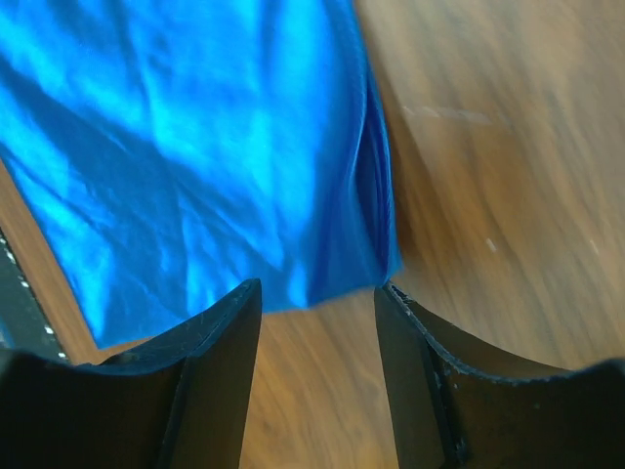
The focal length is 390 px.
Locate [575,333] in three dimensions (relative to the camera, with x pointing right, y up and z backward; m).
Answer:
(0.109, -0.040, -0.163)

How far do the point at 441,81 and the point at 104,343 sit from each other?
27.3 centimetres

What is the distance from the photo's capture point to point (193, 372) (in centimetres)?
7.2

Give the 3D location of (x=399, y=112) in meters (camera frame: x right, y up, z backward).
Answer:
(0.034, 0.055, -0.165)

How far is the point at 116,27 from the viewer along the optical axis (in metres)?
0.204

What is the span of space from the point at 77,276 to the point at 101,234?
40 millimetres

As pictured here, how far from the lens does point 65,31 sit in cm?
21.6

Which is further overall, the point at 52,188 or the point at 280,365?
the point at 52,188

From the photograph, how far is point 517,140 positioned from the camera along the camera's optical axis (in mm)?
151

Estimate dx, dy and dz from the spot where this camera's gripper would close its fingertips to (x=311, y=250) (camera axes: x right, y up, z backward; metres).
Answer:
(-0.003, 0.013, -0.044)

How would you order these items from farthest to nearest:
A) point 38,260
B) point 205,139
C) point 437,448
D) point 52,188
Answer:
point 38,260 → point 52,188 → point 205,139 → point 437,448

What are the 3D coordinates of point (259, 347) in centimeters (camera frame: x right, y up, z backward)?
(-3.7, -6.5, -23.3)

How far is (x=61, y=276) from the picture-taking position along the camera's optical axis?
0.951ft

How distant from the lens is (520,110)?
5.83 inches

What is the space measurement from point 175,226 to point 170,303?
51 mm

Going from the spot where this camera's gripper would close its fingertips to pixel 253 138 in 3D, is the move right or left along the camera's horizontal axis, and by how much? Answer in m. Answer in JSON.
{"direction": "left", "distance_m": 0.032}

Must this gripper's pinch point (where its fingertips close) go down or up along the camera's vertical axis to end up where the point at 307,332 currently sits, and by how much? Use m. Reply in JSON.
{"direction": "down", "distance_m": 0.034}

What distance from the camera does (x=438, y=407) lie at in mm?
70

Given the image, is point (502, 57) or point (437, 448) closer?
point (437, 448)

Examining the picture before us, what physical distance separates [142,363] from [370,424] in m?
0.180

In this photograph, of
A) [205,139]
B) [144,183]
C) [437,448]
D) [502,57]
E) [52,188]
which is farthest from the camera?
[52,188]

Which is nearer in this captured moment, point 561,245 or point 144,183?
point 561,245

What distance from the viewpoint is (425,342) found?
0.085 meters

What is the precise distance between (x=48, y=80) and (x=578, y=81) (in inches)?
10.90

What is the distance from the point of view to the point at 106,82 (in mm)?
215

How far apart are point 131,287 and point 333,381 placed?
0.144m

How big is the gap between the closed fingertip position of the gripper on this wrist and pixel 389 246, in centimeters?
4.8
